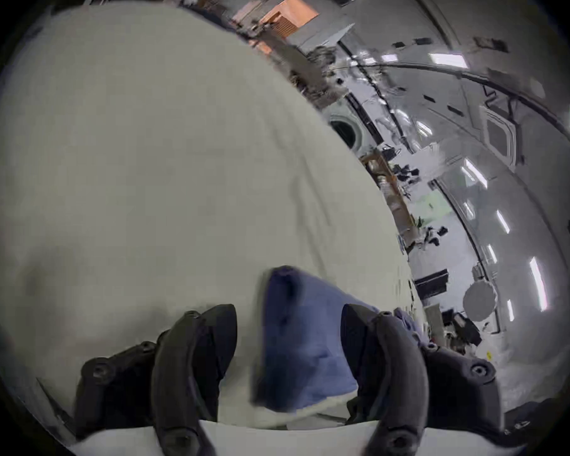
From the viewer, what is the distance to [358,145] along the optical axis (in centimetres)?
150.1

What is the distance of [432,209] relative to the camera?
4.246 m

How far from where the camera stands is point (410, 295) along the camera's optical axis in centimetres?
74.6

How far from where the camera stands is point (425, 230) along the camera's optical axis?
3490 millimetres

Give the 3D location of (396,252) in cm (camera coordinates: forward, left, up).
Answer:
(72.9, -51.9, -11.5)

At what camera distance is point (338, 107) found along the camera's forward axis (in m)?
1.246

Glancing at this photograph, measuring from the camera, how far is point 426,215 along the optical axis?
4.317 metres

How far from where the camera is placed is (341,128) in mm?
1425

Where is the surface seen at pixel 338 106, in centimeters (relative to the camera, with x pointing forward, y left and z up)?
(124.0, -44.5, 102.9)

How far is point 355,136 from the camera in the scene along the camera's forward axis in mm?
1448

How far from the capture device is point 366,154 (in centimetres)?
155.5

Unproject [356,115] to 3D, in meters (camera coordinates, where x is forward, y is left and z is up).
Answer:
(1.270, -0.614, 0.972)
